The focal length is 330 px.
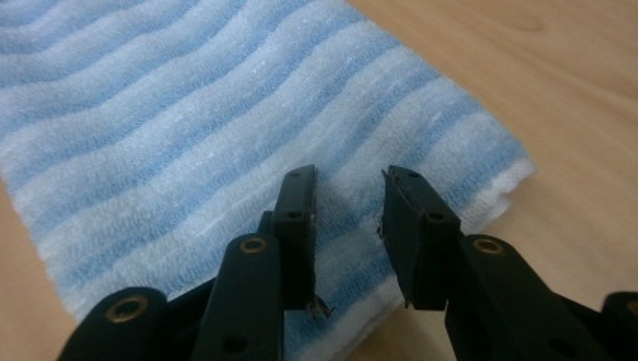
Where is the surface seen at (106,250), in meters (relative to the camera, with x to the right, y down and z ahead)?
(-0.060, 0.020, 0.092)

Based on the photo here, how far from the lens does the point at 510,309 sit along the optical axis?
2.05 inches

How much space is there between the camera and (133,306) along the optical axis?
0.06 m

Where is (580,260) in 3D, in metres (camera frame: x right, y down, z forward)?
(0.091, 0.028, 0.112)

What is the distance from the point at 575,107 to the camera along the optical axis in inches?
5.25

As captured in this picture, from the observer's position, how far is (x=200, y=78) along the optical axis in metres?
0.12

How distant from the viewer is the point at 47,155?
0.342 ft

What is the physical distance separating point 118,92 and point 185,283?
8.1 cm

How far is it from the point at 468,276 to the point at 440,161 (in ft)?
0.14

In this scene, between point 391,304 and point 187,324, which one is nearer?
point 187,324

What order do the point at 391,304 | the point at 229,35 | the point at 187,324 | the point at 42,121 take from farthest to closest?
the point at 229,35
the point at 42,121
the point at 391,304
the point at 187,324

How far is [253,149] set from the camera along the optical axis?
108mm

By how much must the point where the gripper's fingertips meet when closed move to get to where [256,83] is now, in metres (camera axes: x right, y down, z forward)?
(-0.032, -0.043, 0.010)

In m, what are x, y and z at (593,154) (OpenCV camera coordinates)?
(0.107, -0.010, 0.126)

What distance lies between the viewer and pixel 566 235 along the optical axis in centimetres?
11.5

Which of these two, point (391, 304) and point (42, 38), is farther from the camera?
point (42, 38)

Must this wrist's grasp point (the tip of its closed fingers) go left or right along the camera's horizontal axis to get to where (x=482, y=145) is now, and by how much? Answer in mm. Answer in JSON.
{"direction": "right", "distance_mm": 40}

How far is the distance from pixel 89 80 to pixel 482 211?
149 millimetres

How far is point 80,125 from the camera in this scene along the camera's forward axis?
0.12 m

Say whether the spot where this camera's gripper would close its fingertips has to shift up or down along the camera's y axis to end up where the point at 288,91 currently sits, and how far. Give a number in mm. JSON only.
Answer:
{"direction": "up", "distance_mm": 39}

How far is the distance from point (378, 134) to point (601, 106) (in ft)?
0.34

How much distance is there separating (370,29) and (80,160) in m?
0.11

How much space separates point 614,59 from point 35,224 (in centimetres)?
22.7

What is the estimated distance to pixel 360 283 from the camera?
0.09m

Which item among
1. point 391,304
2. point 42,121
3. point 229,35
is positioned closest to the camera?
point 391,304

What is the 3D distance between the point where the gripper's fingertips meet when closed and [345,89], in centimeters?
3.8

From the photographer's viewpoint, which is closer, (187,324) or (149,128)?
(187,324)
